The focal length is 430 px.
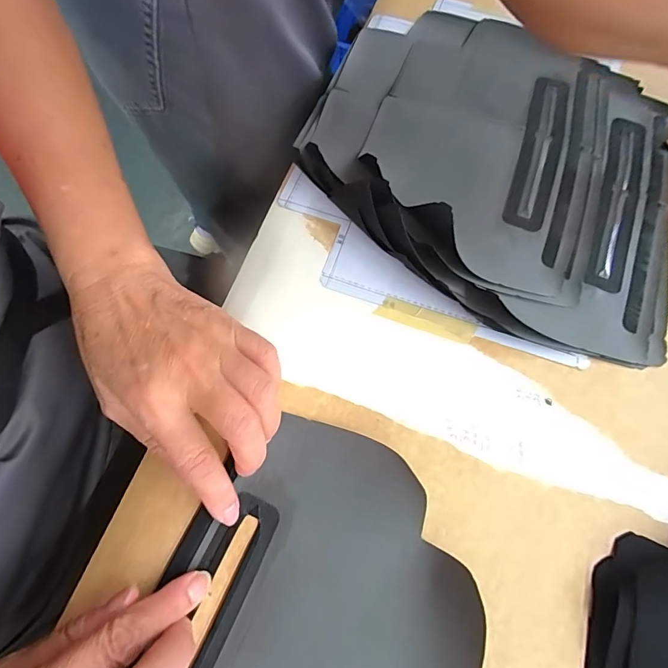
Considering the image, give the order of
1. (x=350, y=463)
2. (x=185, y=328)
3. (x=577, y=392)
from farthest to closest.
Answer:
1. (x=577, y=392)
2. (x=350, y=463)
3. (x=185, y=328)

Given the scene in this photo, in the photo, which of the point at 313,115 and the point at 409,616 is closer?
the point at 409,616

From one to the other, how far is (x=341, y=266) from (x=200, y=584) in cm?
21.5

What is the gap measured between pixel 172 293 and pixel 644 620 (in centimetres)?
30.5

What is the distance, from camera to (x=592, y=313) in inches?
12.26

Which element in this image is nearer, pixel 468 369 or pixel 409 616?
pixel 409 616

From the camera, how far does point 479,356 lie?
0.299 metres

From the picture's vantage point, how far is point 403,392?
285mm

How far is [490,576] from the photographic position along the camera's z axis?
0.249 meters

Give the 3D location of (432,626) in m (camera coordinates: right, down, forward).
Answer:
(0.050, 0.150, 0.234)

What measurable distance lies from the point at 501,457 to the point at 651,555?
8.8 centimetres

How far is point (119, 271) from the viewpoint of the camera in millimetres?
239

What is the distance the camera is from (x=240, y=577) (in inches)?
9.49

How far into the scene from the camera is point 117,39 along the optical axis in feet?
1.092

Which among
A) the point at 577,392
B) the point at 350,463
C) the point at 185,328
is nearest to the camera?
the point at 185,328

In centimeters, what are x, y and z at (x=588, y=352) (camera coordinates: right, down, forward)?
(17.1, 1.2, 30.1)

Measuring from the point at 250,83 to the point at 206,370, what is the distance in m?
0.271

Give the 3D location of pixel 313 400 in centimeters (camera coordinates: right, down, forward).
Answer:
(-1.3, 4.3, 28.0)

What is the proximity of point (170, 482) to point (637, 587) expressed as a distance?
0.261m

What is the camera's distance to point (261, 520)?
0.826ft

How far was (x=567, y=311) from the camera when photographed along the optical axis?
310 millimetres

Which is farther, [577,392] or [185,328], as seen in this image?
[577,392]

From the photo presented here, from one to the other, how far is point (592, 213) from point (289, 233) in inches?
9.06
